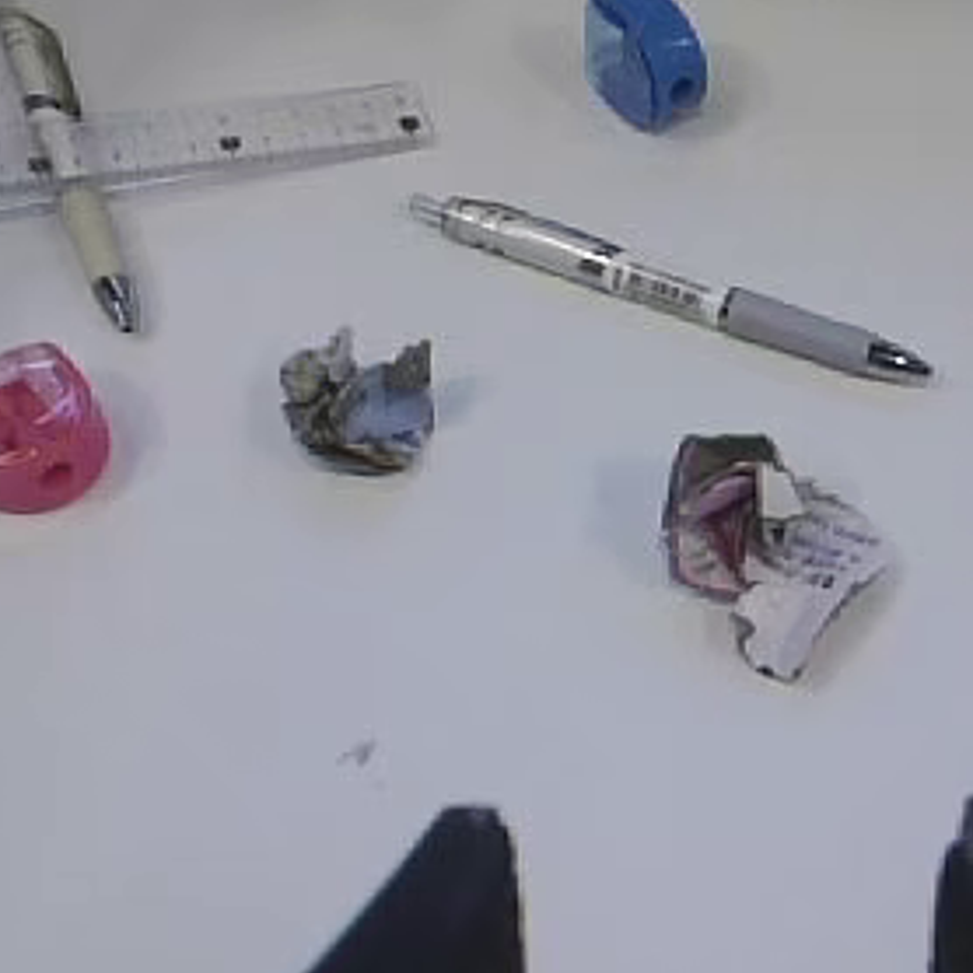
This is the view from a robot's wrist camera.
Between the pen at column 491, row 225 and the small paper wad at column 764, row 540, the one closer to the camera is the small paper wad.
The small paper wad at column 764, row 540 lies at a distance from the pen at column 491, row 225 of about 13.0cm.
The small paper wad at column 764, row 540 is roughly 4.8cm across.
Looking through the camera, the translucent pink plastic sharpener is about 40.8cm away.
